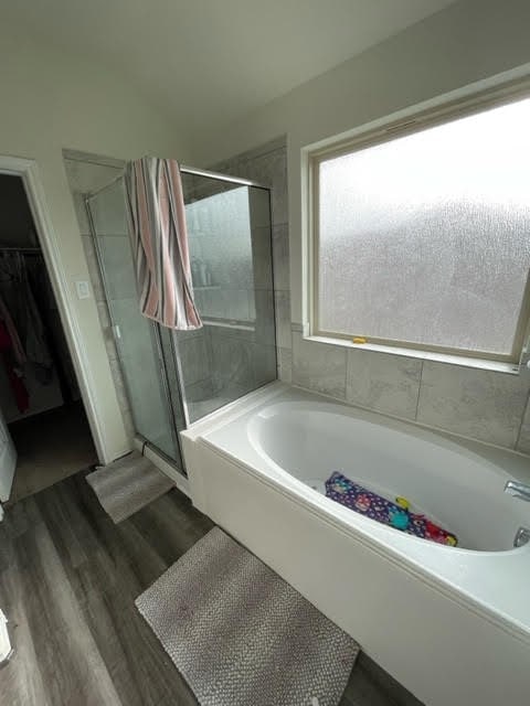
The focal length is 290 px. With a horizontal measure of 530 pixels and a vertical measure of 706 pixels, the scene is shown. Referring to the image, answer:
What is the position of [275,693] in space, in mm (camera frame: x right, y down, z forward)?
(36, 1160, 977)

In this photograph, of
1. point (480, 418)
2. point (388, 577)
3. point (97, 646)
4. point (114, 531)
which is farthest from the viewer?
point (114, 531)

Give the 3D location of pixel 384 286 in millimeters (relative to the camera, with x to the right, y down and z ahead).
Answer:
(669, -373, 1602)

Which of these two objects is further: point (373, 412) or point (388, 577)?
point (373, 412)

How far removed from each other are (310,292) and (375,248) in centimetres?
47

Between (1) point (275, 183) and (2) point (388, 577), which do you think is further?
(1) point (275, 183)

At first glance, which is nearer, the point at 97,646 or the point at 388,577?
the point at 388,577

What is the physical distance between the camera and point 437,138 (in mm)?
1309

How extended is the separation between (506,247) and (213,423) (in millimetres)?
1640

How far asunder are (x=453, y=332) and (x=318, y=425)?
0.91m

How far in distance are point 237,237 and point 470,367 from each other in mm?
1493

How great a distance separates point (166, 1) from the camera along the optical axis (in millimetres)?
1232

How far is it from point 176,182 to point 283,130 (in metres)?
0.82

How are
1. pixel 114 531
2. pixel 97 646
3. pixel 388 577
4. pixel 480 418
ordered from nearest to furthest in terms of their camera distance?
pixel 388 577
pixel 97 646
pixel 480 418
pixel 114 531

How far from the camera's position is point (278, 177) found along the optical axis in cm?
177

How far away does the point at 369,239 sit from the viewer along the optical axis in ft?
5.24

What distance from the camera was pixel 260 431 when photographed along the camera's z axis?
169cm

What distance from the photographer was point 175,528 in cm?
161

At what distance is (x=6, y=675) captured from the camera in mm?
1049

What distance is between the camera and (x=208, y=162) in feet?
6.93

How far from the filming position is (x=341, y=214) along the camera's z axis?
1.67m

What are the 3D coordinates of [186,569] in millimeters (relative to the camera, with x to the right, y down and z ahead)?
(-381, 1046, 1382)

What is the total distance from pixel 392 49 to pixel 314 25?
36cm
